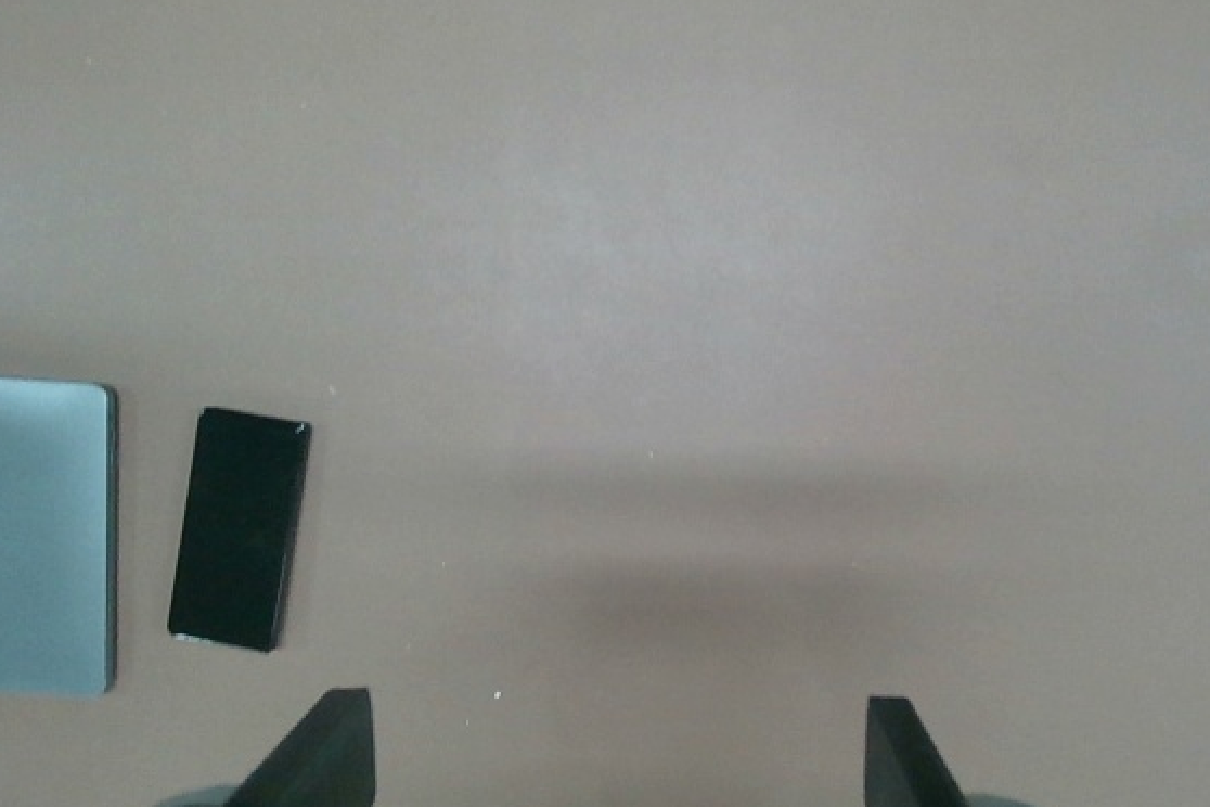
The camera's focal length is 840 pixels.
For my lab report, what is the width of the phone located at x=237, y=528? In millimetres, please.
Roughly 76 mm.
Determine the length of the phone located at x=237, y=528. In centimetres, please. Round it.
Estimated 16 cm.
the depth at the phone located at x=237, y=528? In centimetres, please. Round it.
That's 55 cm.
